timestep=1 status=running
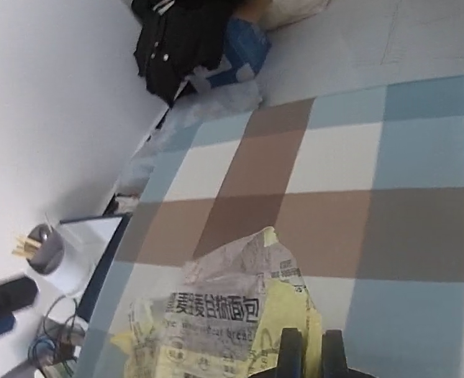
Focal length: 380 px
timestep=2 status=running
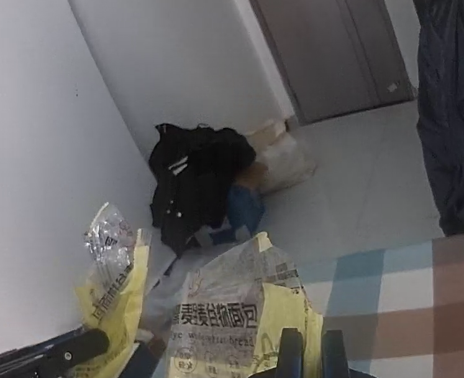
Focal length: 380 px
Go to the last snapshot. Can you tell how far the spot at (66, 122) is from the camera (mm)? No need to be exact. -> Somewhere near 1264 mm.
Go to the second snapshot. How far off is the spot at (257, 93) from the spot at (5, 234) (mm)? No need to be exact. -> I get 1848 mm.
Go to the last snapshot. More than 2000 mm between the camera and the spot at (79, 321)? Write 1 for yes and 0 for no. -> 0
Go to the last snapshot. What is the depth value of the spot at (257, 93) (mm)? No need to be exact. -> Approximately 2479 mm.
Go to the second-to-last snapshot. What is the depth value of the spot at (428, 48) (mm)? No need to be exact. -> The spot at (428, 48) sits about 975 mm away.
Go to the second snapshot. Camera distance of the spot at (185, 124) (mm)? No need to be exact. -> I'd say 1828 mm.
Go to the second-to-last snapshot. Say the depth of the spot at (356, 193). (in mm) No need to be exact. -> The spot at (356, 193) sits about 235 mm away.
